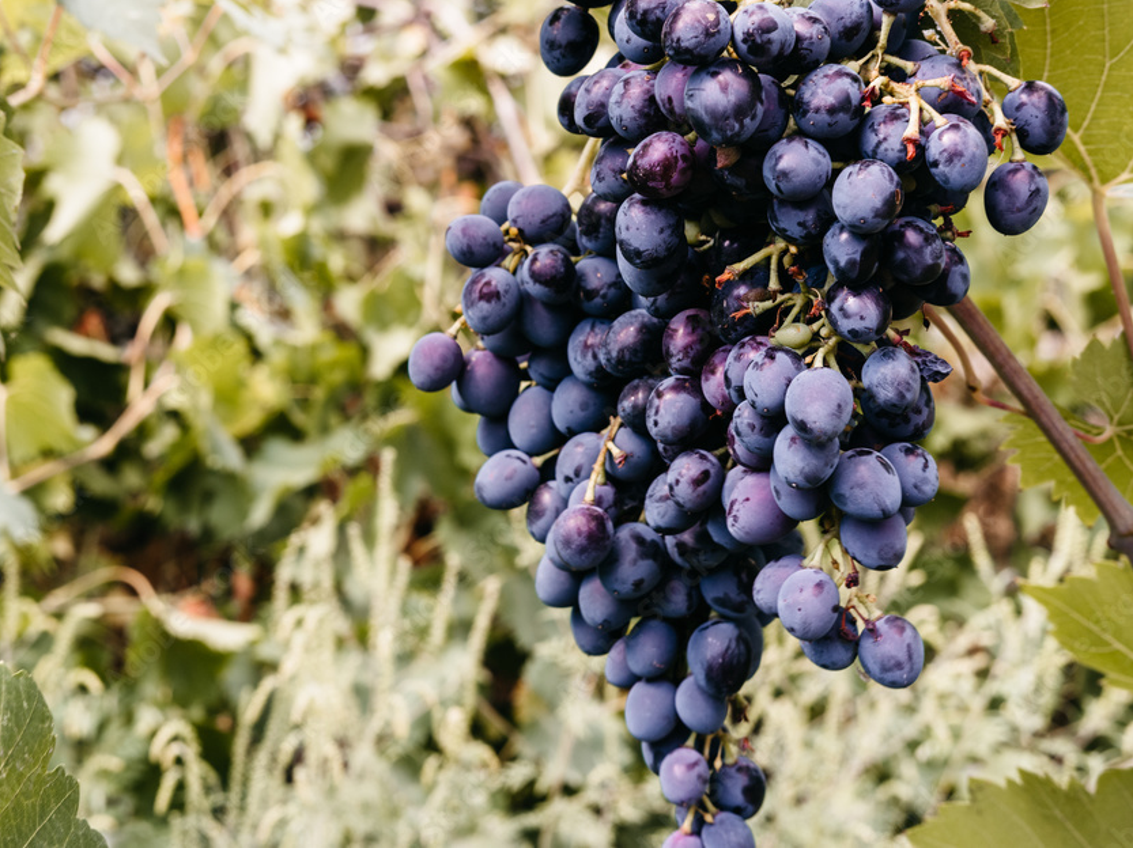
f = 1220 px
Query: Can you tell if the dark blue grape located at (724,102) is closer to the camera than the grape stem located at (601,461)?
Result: yes
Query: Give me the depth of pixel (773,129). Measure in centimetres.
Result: 25.5 centimetres
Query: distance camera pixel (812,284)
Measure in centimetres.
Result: 26.3 centimetres
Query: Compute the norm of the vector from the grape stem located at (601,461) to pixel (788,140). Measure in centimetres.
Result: 8.6 centimetres
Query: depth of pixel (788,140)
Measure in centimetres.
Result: 24.9 centimetres
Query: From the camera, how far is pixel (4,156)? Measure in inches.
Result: 13.2 inches
